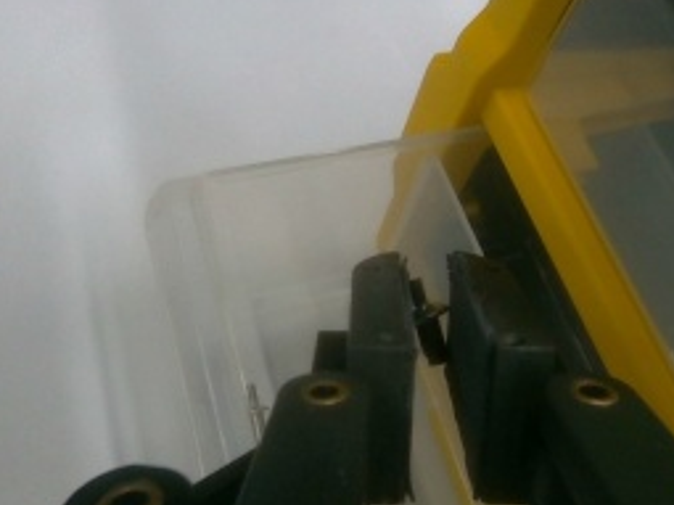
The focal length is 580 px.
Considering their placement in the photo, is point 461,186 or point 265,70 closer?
point 461,186

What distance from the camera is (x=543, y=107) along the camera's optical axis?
0.15 meters

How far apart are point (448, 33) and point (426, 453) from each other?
0.24 meters

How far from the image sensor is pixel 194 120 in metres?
0.28

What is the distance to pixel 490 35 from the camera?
0.14 m

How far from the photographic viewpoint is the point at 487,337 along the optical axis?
77mm

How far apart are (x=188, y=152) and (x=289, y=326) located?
97mm

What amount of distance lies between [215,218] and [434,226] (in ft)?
0.21

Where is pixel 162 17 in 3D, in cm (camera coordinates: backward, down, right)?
(-30.5, -12.2, -9.0)

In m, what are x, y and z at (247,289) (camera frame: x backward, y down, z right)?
(-0.232, 0.015, -0.036)

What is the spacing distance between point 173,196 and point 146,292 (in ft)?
0.34

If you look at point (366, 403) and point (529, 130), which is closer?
point (366, 403)

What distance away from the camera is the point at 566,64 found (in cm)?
14.2

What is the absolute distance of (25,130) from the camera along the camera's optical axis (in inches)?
10.36

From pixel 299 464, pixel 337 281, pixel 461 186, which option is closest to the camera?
pixel 299 464

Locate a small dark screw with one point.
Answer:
[424, 315]

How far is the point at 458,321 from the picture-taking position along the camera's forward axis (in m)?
0.09

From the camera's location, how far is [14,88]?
0.894 ft
